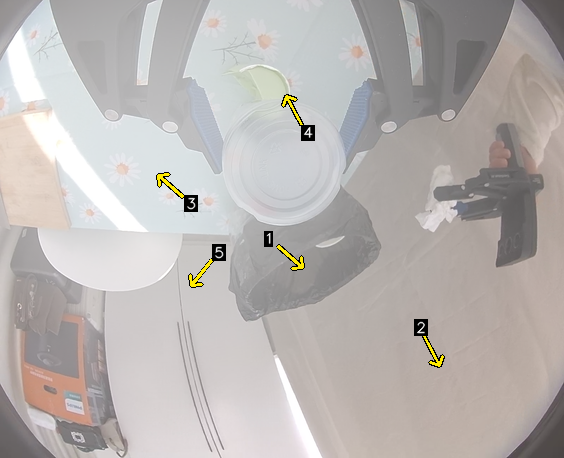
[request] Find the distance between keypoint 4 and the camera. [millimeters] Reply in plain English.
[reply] I'd estimate 207 mm.
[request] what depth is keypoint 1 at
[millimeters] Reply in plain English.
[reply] Depth: 475 mm.
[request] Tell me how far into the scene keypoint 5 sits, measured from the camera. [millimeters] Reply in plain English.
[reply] It's roughly 1240 mm from the lens.
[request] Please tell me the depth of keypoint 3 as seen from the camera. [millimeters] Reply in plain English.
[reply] That's 307 mm.
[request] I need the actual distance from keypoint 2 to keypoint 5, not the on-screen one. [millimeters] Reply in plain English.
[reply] Around 1321 mm, point to point.
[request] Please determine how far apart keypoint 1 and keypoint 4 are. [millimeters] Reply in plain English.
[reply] Estimated: 359 mm.
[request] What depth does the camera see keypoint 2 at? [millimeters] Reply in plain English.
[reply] It's roughly 379 mm from the lens.
